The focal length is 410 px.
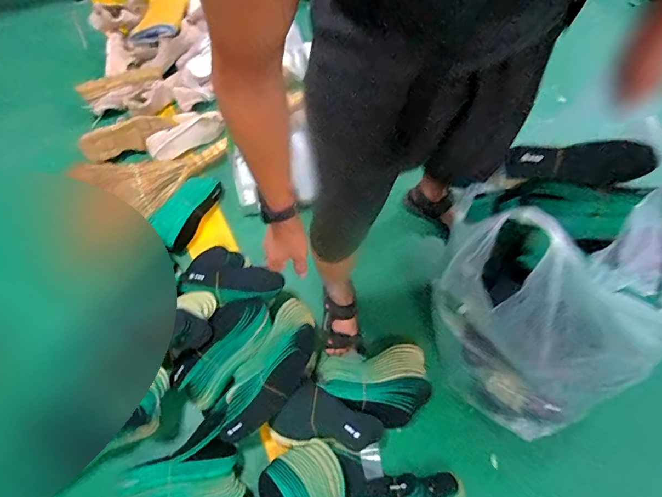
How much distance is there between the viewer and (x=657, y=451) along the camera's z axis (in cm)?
115.1

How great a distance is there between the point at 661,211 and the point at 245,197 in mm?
1049

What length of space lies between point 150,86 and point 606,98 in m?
1.40

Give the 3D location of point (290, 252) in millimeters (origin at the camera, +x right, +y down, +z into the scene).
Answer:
(-61, 6, 608)

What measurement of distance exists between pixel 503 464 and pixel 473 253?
710 millimetres

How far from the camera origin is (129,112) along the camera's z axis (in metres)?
1.40

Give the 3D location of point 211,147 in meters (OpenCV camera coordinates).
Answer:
(-0.402, -0.339, 1.354)

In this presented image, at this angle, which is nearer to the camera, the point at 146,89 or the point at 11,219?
the point at 146,89

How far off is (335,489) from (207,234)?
0.81 m

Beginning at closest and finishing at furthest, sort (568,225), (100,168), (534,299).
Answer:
1. (534,299)
2. (568,225)
3. (100,168)

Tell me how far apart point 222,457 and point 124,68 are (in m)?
1.42

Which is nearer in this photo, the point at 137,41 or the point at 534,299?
the point at 534,299

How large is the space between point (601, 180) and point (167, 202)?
1.15 m

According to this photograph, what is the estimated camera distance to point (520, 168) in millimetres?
861

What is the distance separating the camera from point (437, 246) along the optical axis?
1.23m

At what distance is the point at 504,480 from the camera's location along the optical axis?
103.6cm

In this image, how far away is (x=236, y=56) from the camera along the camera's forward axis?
35.3 centimetres

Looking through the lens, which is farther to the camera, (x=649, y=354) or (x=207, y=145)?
(x=207, y=145)

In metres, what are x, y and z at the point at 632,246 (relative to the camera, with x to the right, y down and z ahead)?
(0.530, -0.004, 0.729)

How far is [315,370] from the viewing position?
3.415 ft

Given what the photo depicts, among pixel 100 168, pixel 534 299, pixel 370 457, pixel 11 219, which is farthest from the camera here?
pixel 11 219

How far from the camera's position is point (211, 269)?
1070 millimetres

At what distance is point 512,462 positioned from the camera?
106.1 cm
